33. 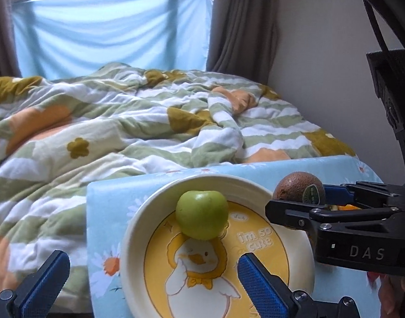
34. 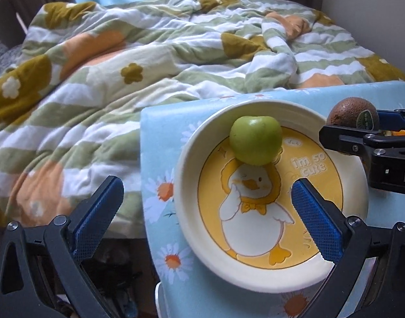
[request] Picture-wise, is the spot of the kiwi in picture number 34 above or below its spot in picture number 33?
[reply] above
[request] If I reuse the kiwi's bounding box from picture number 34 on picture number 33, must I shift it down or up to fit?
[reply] down
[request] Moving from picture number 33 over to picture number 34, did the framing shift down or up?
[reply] down
